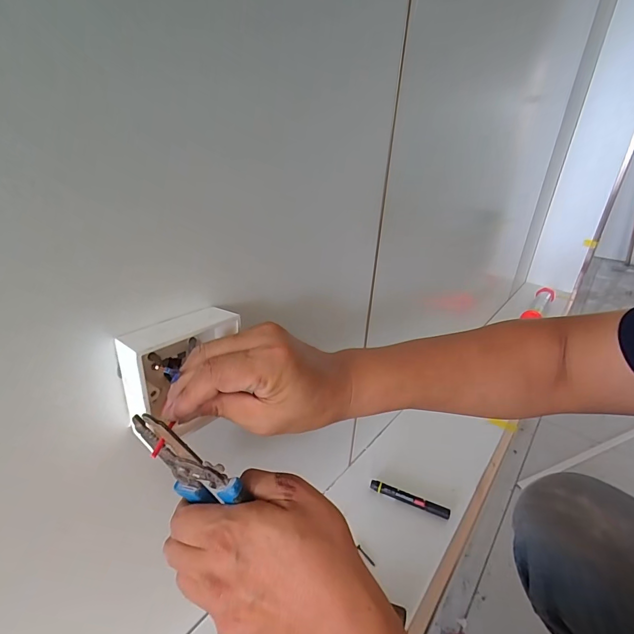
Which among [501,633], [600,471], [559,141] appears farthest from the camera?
[559,141]

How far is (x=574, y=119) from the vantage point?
4.385 ft

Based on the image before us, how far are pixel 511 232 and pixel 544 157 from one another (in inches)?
12.18

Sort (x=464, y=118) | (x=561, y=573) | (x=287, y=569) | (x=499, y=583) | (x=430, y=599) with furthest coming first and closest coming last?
(x=464, y=118), (x=499, y=583), (x=430, y=599), (x=561, y=573), (x=287, y=569)

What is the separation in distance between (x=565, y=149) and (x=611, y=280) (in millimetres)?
928

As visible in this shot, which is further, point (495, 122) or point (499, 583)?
point (495, 122)

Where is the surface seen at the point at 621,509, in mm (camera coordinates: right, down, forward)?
(326, 206, 388)

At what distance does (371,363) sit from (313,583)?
15.8cm

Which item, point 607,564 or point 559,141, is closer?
point 607,564

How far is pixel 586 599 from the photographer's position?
36.1cm

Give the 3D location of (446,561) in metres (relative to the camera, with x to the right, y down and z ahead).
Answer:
(0.191, 0.360, 0.534)

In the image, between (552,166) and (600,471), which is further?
(552,166)

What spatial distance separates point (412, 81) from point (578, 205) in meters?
1.10

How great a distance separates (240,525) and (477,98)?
1.33m

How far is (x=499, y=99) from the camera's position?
1.18 metres

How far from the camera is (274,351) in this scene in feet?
0.79

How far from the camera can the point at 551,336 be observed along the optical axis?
1.074 feet

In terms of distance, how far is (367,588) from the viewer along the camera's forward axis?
0.22m

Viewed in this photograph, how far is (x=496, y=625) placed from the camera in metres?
0.63

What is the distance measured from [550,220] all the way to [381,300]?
36.59 inches

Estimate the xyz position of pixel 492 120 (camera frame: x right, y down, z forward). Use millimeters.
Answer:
(615, -688, 1273)

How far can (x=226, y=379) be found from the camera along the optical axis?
0.23m

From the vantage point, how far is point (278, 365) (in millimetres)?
238
